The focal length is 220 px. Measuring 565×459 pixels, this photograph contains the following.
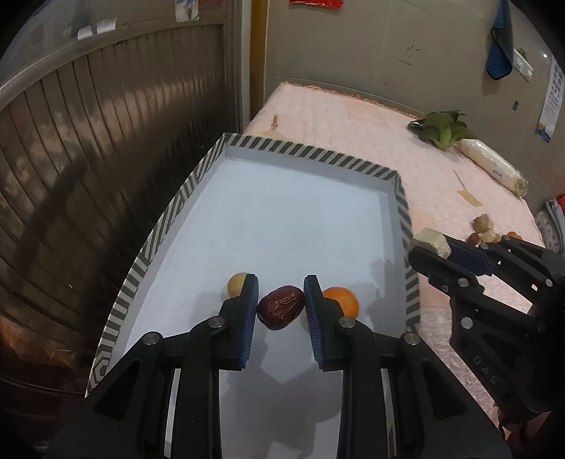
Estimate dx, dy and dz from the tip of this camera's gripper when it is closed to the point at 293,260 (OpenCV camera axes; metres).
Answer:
(0.013, -0.008, 0.064)

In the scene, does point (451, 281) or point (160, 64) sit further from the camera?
point (160, 64)

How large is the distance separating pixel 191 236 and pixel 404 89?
0.801 metres

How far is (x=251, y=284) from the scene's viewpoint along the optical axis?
10.9cm

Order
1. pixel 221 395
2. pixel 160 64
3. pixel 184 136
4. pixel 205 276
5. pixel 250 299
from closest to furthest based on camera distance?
pixel 250 299 → pixel 221 395 → pixel 205 276 → pixel 160 64 → pixel 184 136

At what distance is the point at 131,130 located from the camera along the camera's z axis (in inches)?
9.10

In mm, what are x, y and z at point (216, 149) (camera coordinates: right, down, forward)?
(-75, -96, 237)

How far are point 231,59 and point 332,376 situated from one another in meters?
0.669

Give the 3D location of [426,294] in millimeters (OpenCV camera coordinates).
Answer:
(152, 67, 180)

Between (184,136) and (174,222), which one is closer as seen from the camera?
(174,222)

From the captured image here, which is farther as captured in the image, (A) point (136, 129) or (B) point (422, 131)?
(B) point (422, 131)

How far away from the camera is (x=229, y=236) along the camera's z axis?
8.02 inches

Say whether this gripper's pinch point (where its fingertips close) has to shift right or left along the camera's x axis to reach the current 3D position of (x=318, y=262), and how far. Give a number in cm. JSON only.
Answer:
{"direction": "right", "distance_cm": 3.6}

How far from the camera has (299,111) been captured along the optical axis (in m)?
0.395

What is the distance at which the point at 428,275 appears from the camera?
0.118 m

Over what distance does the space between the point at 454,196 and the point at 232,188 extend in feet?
1.195

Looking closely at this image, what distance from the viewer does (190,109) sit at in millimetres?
369

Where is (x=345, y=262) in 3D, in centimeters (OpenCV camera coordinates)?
(6.2, 3.1, 19.7)

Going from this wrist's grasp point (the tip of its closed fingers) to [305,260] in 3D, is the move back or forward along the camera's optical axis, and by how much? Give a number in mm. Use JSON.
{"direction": "forward", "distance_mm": 65}

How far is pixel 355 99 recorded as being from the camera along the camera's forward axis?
49.0cm

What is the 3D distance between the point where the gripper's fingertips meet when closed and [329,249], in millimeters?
90

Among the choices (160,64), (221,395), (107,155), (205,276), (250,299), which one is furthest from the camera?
(160,64)

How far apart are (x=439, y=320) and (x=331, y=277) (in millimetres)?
130

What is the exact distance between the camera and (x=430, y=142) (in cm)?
40.2

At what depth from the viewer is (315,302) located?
0.305 ft

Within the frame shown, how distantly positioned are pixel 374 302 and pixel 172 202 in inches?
7.98

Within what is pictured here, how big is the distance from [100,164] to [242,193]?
0.192 meters
